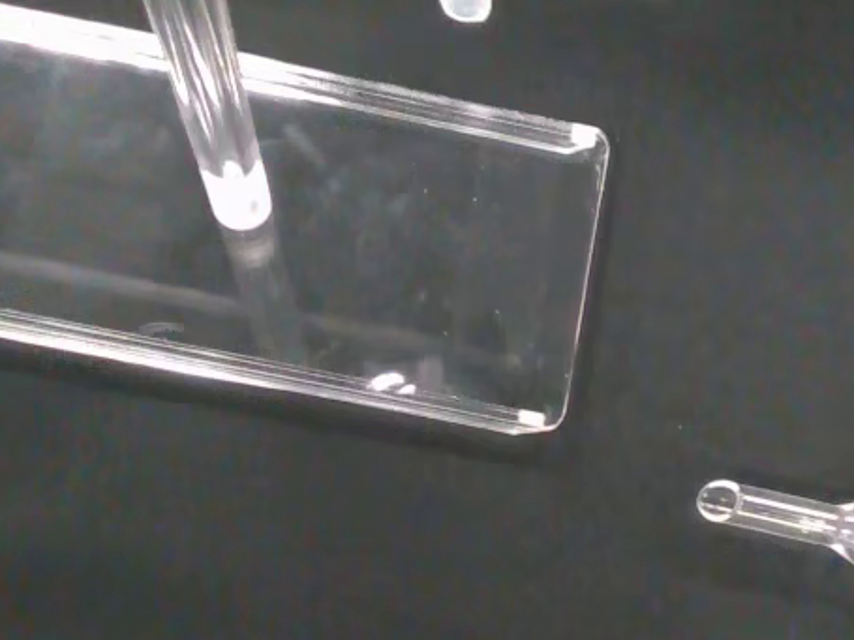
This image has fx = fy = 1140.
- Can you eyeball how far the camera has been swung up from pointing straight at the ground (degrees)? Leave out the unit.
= 22
